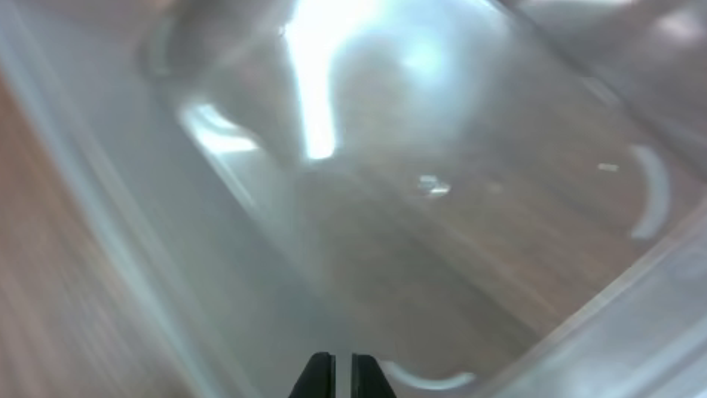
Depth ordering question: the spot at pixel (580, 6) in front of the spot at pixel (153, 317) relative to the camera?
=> Yes
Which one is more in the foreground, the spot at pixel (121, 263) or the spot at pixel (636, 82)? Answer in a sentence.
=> The spot at pixel (636, 82) is nearer.
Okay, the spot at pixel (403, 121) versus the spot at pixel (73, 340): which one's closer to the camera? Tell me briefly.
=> Looks like the spot at pixel (403, 121).
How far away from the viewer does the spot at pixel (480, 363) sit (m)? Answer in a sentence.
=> That's 0.214 meters.
